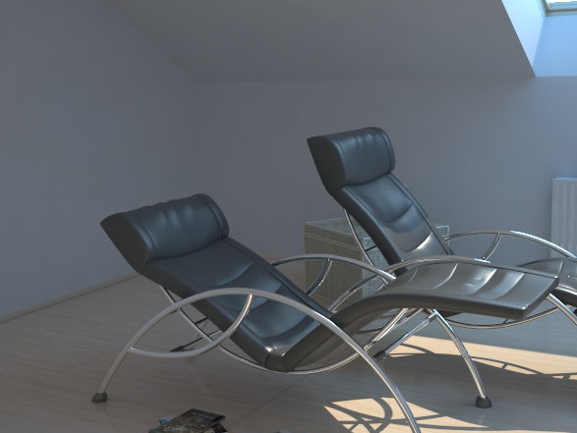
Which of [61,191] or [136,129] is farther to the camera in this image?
[136,129]

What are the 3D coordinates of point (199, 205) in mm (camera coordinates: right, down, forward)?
(-472, -57, 4588)

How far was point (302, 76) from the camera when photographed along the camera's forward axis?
274 inches

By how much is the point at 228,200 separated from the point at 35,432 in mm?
3863

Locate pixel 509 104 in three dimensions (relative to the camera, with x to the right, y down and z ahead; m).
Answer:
(1.59, -0.80, 6.29)

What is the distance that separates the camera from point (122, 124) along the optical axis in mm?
6712

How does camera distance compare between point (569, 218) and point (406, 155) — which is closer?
point (569, 218)

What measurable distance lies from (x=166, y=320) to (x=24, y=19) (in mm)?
2218

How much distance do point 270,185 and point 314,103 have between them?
2.64ft

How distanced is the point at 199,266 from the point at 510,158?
2978 millimetres

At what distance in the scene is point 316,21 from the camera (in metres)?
6.05

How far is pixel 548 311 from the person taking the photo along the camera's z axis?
4.21m

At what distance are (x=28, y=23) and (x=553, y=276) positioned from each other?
3.86 m

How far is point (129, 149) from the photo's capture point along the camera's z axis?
6.80m

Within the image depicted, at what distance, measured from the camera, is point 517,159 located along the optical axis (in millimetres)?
6326

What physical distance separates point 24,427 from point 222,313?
42.3 inches

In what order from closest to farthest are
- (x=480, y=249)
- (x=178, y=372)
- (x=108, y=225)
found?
(x=108, y=225) → (x=178, y=372) → (x=480, y=249)

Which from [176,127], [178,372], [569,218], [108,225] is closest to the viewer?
[108,225]

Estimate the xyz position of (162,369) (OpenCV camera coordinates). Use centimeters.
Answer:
(-69, 84, 476)

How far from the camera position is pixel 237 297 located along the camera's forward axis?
4.21m

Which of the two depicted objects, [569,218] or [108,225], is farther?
[569,218]

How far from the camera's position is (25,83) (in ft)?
19.1

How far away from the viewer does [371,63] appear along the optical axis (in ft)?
21.3
